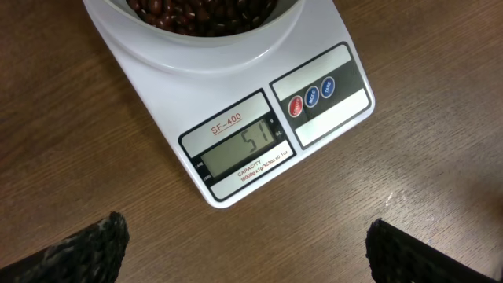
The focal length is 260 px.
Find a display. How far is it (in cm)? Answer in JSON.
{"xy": [254, 138], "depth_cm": 18.1}
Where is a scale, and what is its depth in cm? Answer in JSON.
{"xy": [252, 101], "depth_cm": 17.7}
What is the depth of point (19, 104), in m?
0.171
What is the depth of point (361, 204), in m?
0.219
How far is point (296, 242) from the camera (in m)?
0.209
